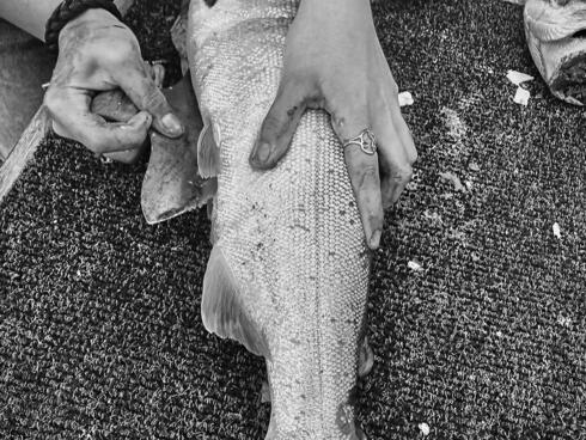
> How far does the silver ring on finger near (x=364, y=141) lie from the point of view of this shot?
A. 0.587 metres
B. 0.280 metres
A. 0.587 metres
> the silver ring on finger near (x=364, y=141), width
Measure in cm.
1.9 centimetres.
